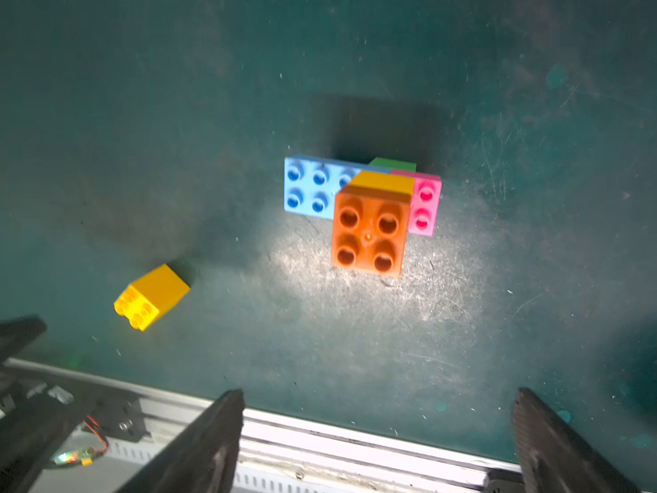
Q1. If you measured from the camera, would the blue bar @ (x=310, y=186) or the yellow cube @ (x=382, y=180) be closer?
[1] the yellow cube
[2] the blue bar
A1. [1] the yellow cube

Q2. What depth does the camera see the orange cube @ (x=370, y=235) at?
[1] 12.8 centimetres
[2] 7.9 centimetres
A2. [1] 12.8 centimetres

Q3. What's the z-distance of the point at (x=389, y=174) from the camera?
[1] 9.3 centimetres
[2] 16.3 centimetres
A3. [2] 16.3 centimetres

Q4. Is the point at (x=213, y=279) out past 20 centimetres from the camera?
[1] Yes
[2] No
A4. [1] Yes

